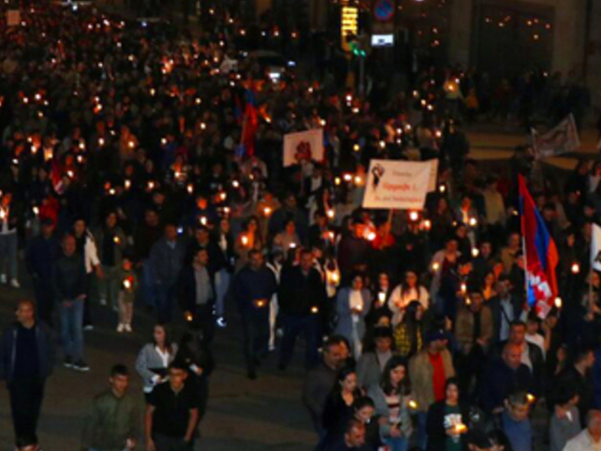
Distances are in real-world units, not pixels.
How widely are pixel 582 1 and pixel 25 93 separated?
43.2 ft

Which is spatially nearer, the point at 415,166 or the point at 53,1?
the point at 415,166

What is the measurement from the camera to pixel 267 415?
17.5 meters

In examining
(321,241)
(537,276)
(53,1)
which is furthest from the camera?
(53,1)

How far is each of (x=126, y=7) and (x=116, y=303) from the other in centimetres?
5278

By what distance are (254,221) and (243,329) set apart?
128 cm

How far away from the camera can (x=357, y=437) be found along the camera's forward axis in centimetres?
1299

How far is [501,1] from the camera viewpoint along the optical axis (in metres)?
45.6

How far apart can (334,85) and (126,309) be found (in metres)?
21.0

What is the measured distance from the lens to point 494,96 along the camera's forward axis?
135ft

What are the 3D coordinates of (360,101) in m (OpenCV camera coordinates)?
(1.00, -2.06, 32.91)

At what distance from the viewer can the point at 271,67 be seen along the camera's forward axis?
46.9 metres

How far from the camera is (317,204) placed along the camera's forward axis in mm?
22554

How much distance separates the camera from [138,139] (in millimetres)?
28815

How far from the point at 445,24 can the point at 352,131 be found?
1940 cm

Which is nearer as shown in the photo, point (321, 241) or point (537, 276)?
point (537, 276)

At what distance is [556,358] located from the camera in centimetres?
1694

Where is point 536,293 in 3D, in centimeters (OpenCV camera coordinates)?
(206, 59, 1722)

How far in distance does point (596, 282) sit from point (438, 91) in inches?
896

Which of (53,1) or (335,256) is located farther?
(53,1)

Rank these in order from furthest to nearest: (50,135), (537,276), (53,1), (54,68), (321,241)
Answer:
(53,1) → (54,68) → (50,135) → (321,241) → (537,276)

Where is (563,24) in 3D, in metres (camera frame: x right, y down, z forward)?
(5.69, -4.33, 42.62)

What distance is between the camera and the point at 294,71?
4949cm
